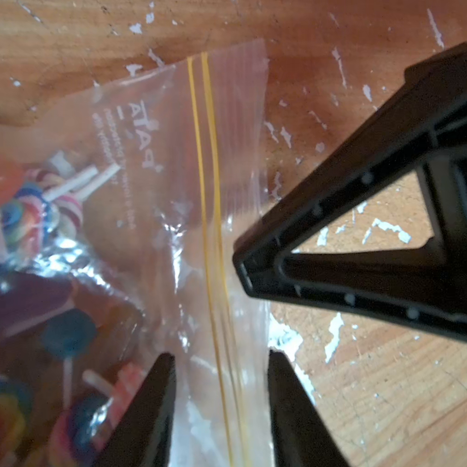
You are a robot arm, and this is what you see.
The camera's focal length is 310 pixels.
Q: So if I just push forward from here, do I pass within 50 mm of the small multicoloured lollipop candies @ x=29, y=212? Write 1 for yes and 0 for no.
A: 0
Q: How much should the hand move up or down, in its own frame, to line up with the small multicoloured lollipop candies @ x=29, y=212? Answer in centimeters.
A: 3.9 cm up
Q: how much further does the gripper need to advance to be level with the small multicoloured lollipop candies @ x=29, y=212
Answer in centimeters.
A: 2.2 cm
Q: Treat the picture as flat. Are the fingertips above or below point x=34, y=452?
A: above
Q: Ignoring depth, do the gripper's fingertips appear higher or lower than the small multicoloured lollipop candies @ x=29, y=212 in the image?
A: lower
